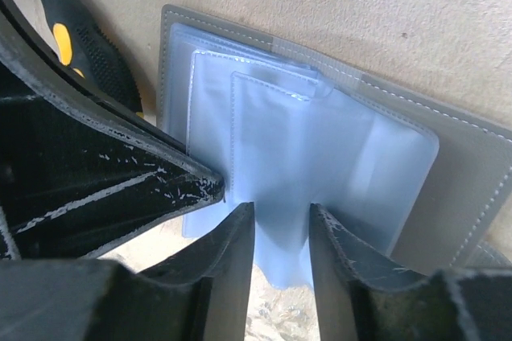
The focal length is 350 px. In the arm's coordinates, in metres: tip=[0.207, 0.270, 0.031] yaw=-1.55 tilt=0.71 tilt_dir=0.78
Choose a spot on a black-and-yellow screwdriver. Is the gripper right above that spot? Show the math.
Black-and-yellow screwdriver: pixel (89, 53)
Where the gripper would land: (286, 210)
Gap right in the image ≈ -0.105 m
Gap up in the image ≈ 0.064 m
Image right, in the arm's axes = (cos(yaw), sin(yaw)) = (cos(-1.55), sin(-1.55)) = (0.021, -1.000)
Image up, in the arm's axes = (-sin(yaw), cos(yaw)) = (1.000, 0.021)
Move = gap right * image right + gap up * image up = -0.105 * (0.021, -1.000) + 0.064 * (1.000, 0.021) = (0.062, 0.106) m
Goal = tip + move = (0.207, 0.270) + (0.062, 0.106) = (0.269, 0.376) m
Distance to move = sqrt(0.062^2 + 0.106^2) = 0.123 m
Lined up (within 0.02 m)? 0.123 >= 0.02, so no
